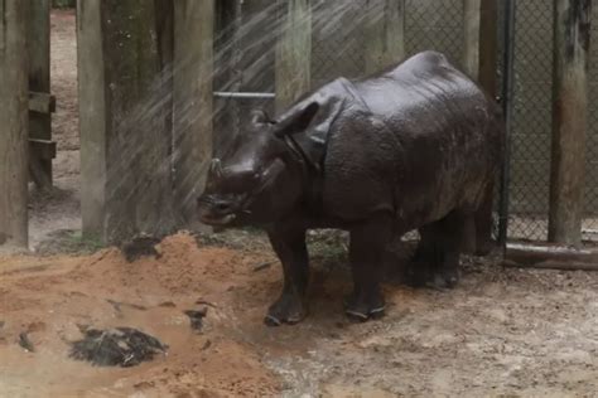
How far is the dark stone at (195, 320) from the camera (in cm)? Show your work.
Endpoints: (197, 308), (197, 331)
Real size ≈ 11.8 cm
Apparent size = 331 - 308 = 23 px
Focal length ≈ 1620 px
Distance from the camera = focal length × real size / apparent size = 1620 × 11.8 / 23 = 831.1 cm
